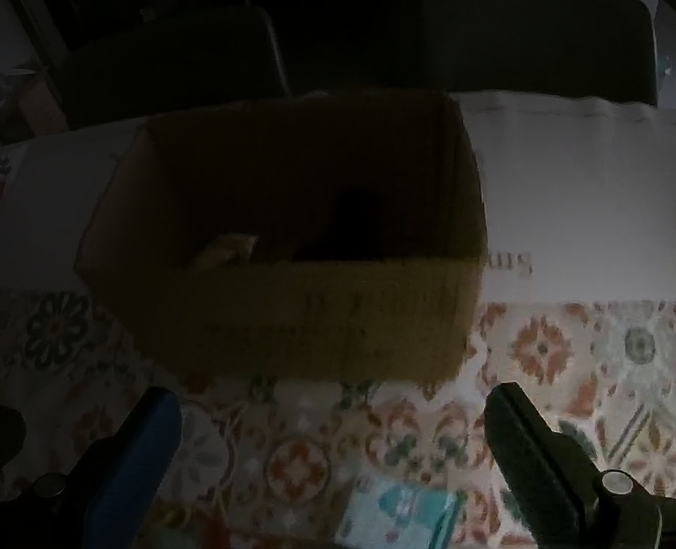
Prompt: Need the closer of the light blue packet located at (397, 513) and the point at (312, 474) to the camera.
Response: The light blue packet located at (397, 513).

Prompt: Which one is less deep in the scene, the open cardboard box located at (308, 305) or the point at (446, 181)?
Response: The open cardboard box located at (308, 305).

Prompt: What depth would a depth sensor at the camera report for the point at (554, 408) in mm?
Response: 305 mm.

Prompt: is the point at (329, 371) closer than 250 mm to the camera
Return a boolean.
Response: False

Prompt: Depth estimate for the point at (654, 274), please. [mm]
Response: 350 mm.

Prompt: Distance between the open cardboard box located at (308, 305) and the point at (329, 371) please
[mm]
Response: 95 mm.

